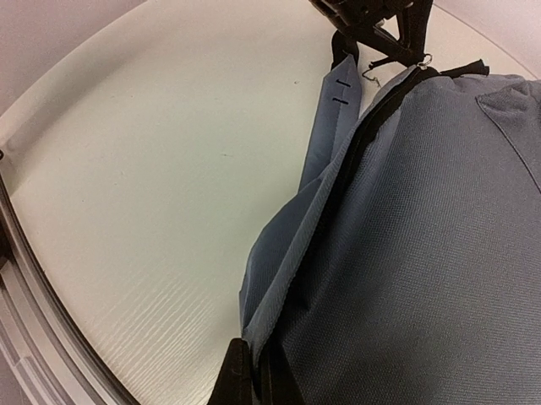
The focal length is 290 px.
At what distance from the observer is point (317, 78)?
1.002 feet

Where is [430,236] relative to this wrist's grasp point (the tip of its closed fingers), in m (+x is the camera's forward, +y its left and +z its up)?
(0.065, -0.100, 0.031)

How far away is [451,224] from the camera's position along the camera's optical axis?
0.160 metres

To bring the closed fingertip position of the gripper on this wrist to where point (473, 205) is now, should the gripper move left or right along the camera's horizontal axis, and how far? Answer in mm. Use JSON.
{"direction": "right", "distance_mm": 141}

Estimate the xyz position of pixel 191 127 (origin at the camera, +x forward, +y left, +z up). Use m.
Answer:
(0.283, 0.074, 0.077)

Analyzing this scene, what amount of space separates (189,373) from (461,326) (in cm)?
19.7

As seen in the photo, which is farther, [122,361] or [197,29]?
[197,29]

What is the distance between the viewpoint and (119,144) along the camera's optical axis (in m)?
0.280

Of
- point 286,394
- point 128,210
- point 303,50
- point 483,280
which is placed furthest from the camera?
point 303,50

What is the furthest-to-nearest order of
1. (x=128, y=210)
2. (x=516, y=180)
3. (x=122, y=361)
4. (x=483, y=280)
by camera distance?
1. (x=128, y=210)
2. (x=122, y=361)
3. (x=516, y=180)
4. (x=483, y=280)

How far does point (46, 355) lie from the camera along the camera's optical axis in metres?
0.189

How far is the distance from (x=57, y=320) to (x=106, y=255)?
0.081 m

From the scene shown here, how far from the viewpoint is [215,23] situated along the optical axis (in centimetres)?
35.5

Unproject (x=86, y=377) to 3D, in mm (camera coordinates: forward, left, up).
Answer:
(186, 152, -150)

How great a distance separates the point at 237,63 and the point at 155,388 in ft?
1.133

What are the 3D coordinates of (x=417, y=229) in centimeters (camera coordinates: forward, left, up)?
(16.2, -9.4, -1.6)

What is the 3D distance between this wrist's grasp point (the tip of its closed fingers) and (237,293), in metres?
0.132

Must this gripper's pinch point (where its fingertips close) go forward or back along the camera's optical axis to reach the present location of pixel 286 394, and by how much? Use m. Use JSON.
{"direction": "back", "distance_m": 0.033}

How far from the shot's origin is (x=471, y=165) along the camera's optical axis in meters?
0.178

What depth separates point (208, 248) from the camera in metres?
0.237

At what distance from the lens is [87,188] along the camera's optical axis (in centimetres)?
26.2

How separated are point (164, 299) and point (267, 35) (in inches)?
13.17

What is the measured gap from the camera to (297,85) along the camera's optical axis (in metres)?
0.301

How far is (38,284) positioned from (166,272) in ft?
0.459

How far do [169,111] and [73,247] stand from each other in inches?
6.80

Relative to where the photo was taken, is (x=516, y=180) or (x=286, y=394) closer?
(x=286, y=394)

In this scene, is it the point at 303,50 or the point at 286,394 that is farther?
the point at 303,50
